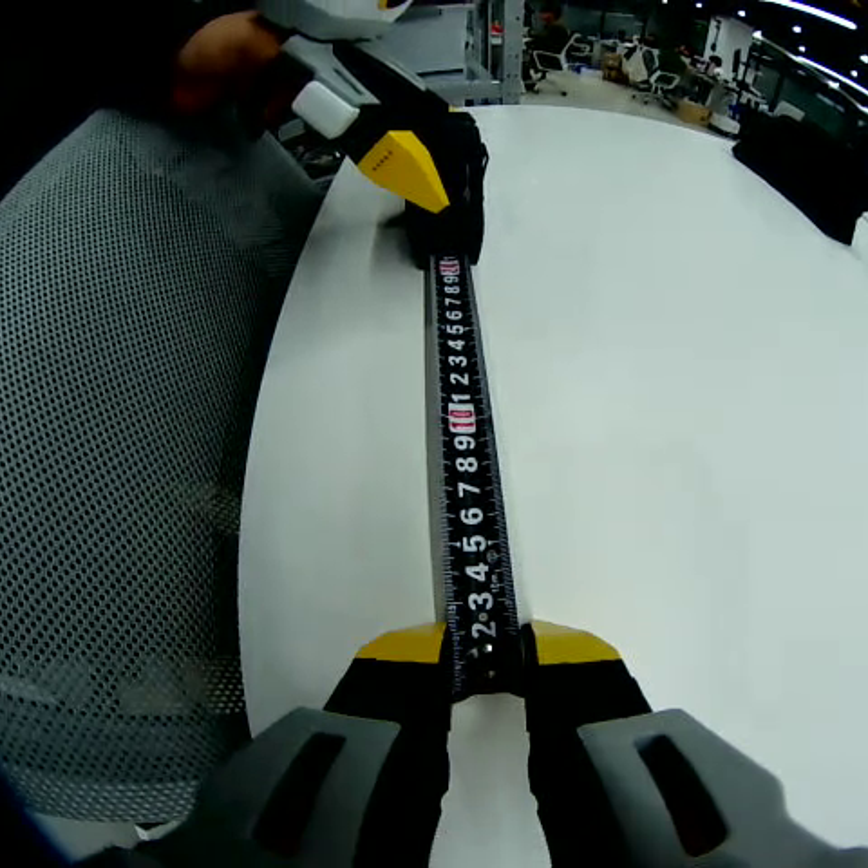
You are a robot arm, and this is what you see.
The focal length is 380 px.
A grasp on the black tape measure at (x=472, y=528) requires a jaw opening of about 2.3 centimeters.
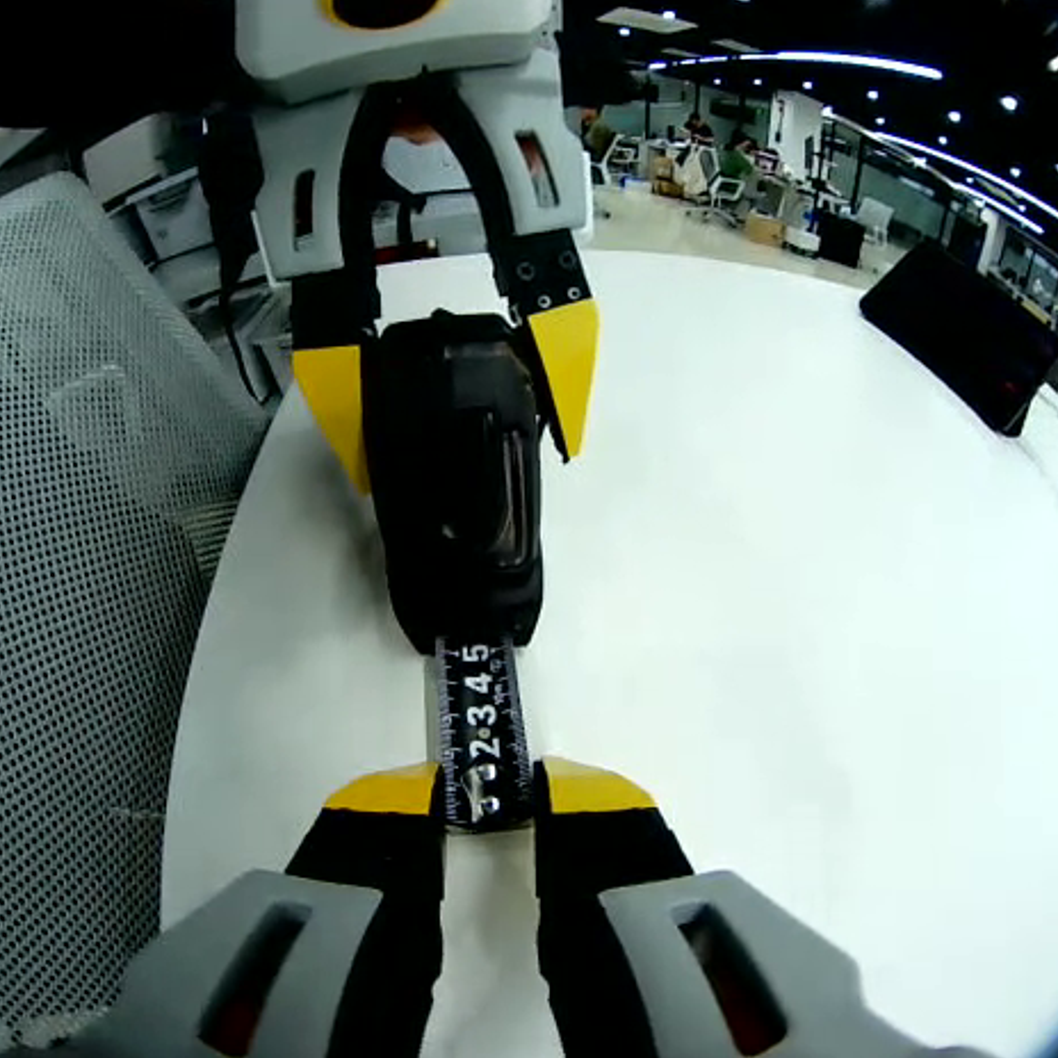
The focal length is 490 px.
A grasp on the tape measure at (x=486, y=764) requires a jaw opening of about 2.3 centimeters.
